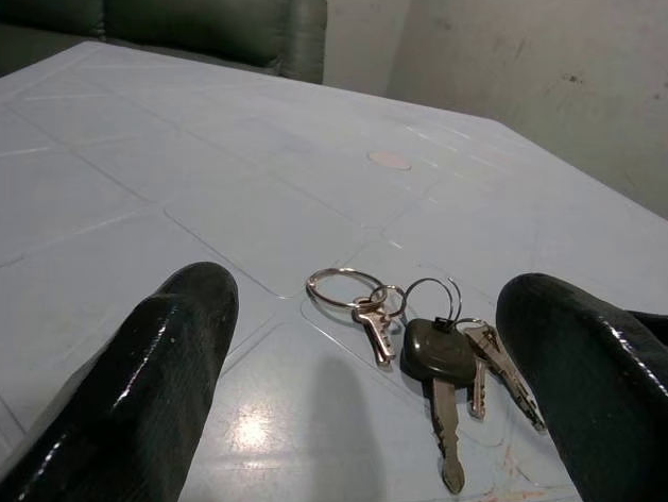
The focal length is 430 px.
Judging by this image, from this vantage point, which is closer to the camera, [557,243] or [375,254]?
[375,254]

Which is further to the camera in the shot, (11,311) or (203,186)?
(203,186)

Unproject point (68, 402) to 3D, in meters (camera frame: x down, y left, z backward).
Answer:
(0.020, 0.036, -0.058)

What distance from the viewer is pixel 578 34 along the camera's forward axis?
0.930m

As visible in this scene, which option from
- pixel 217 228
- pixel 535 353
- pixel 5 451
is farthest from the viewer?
pixel 217 228

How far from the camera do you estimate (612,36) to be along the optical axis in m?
0.866

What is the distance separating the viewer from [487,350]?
0.210 meters

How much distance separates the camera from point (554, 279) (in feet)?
0.304

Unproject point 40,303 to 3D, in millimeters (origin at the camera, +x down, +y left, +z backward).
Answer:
(21, 118, -175)

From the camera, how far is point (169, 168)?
319 mm

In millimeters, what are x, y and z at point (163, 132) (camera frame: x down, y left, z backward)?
(-105, 151, -383)

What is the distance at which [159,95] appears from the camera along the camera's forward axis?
48.4 centimetres

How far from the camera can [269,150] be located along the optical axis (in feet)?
1.326

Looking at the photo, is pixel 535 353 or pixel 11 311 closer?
pixel 535 353

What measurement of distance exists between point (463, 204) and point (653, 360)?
34.5 cm

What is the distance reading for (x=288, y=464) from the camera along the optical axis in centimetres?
14.1

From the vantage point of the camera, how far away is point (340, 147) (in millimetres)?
467

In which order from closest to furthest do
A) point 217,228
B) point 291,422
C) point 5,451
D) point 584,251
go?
point 5,451 → point 291,422 → point 217,228 → point 584,251

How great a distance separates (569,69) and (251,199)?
3.085 feet

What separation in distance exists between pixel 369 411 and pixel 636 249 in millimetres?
362

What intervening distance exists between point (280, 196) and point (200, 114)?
0.200 meters

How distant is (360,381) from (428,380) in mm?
31

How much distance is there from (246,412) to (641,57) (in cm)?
101.1
